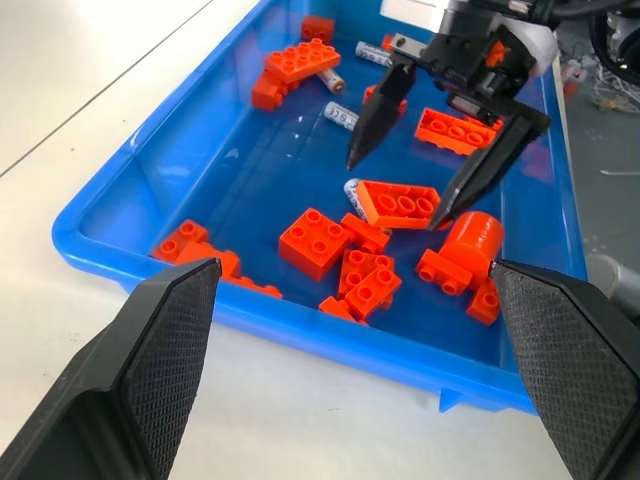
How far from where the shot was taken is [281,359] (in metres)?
0.204

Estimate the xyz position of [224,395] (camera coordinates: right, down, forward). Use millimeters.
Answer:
(-48, 75, 193)

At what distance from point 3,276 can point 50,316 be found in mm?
37

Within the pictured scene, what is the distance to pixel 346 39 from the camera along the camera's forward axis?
1.286 ft

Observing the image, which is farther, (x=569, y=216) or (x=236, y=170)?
(x=236, y=170)

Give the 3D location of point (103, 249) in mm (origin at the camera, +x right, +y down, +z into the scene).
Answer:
(-93, 3, 166)

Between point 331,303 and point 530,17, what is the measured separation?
0.172 meters

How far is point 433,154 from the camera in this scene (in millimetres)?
305

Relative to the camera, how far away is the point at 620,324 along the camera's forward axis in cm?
6.6

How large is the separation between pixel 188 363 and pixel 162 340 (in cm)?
1.4

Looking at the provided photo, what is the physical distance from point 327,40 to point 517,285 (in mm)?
358

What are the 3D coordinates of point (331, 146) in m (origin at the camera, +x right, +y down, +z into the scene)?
(0.007, -0.072, 0.296)

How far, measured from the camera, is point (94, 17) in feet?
1.237

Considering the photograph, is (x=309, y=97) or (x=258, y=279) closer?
(x=258, y=279)

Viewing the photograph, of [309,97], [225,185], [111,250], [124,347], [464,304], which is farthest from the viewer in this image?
[309,97]

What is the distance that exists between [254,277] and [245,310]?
0.218ft

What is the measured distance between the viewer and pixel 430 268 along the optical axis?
0.232m

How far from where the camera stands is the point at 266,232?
0.245m

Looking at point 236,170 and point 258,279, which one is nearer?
point 258,279

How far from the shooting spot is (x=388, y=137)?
31.1 centimetres

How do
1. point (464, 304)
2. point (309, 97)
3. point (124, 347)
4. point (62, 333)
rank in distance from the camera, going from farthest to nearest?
point (309, 97), point (464, 304), point (62, 333), point (124, 347)

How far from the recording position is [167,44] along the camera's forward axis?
36.2 cm

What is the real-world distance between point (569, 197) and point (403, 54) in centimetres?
12.9
